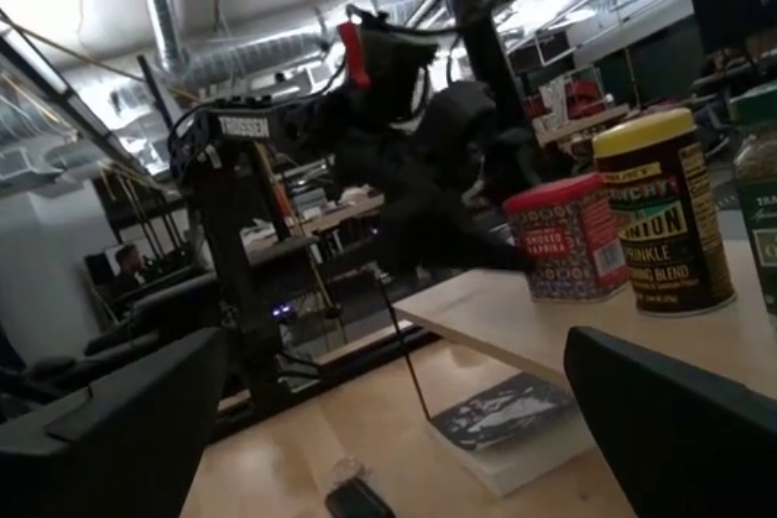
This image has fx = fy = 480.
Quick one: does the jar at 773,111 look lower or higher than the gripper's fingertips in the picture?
Higher.
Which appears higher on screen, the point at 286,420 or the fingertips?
The fingertips.
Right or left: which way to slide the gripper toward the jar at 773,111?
Right.
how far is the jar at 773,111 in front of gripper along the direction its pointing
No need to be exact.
11 centimetres.
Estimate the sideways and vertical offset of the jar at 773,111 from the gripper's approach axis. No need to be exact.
Right 16 centimetres; up 5 centimetres.
